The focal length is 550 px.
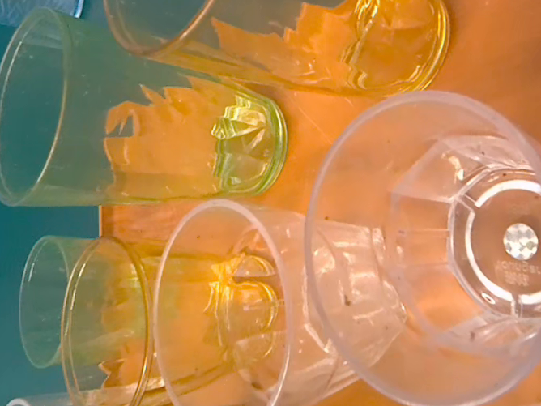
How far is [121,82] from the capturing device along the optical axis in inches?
9.37

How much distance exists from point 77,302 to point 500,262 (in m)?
0.217

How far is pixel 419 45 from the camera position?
0.235 m

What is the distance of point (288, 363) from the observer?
0.641 ft

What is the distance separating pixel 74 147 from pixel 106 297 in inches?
4.12

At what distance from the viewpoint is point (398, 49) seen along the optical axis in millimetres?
225

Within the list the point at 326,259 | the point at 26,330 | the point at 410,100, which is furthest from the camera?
the point at 26,330

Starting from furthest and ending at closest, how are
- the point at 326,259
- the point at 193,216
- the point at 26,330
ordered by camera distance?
the point at 26,330 → the point at 193,216 → the point at 326,259

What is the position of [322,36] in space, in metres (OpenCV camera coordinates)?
(0.020, -0.058, 0.193)

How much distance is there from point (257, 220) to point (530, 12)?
145 millimetres

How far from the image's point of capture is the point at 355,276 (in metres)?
0.197

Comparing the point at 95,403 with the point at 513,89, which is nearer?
the point at 513,89

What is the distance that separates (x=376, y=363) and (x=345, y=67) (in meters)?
0.104

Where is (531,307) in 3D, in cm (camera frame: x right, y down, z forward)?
(10.4, 3.7, 21.8)

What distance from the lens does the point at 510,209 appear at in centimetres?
22.4

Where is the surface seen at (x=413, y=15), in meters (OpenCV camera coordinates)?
(0.062, -0.076, 0.224)

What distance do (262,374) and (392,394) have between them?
0.110m

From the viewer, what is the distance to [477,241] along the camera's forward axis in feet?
0.762

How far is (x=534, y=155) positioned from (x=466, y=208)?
100 mm

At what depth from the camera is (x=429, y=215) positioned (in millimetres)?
228

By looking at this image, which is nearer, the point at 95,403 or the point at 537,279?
the point at 537,279

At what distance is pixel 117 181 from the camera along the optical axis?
250 millimetres

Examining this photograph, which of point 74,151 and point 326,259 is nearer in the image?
point 326,259
